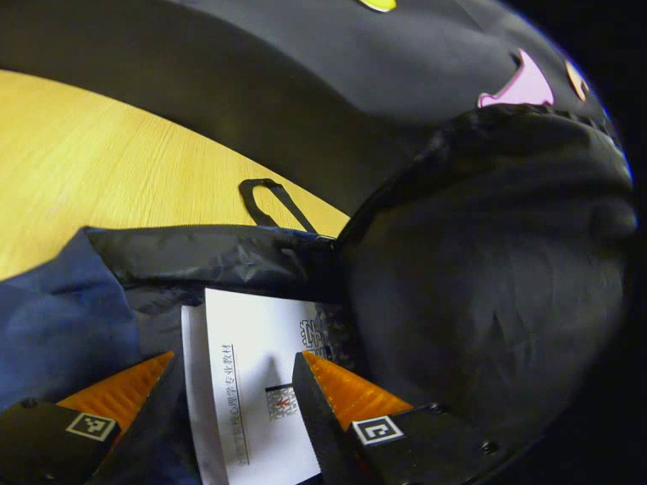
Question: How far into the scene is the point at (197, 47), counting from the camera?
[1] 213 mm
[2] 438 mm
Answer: [1]

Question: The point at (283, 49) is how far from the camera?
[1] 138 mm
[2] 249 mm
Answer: [2]

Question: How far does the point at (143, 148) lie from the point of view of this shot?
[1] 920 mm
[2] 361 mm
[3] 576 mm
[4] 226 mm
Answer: [4]

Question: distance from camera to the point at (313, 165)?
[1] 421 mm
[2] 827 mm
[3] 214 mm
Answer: [1]

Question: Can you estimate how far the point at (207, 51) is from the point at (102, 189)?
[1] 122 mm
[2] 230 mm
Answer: [2]

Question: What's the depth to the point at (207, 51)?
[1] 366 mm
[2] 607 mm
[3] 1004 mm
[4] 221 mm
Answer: [4]

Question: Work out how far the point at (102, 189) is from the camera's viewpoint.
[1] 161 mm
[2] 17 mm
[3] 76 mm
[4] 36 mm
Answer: [1]

